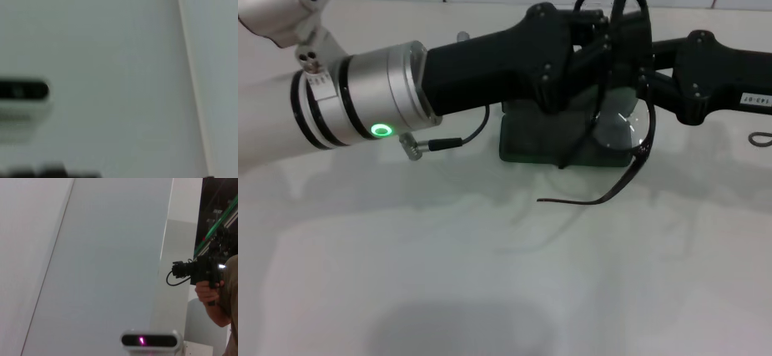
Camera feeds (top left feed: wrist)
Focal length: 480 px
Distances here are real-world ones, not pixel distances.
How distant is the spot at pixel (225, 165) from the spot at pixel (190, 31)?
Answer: 234 mm.
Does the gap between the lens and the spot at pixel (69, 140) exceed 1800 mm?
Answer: No.
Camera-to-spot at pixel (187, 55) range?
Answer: 867 mm.
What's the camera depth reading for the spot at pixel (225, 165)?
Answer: 813 mm.
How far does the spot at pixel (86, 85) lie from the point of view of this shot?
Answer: 825 mm.
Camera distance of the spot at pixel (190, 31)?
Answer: 839 mm.
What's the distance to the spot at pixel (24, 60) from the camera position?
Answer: 784 mm.
